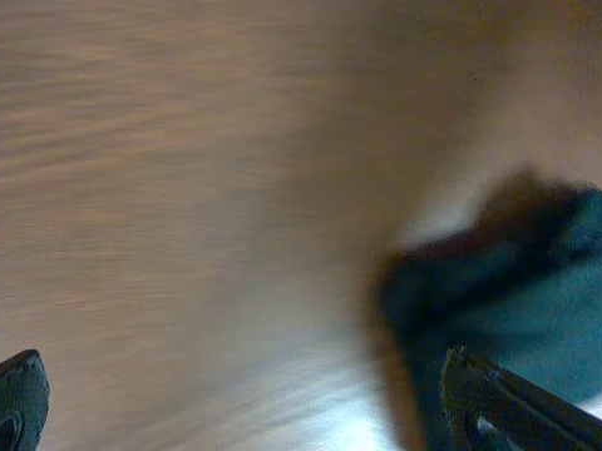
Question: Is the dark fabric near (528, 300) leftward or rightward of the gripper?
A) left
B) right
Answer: B) right

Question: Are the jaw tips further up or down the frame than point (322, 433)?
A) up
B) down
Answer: A) up

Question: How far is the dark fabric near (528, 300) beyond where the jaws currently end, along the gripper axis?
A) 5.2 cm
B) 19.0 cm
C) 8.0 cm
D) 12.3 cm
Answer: D) 12.3 cm

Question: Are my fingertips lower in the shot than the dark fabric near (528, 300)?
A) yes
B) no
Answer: A) yes

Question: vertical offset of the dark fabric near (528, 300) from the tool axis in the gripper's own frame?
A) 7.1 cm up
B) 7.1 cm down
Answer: B) 7.1 cm down

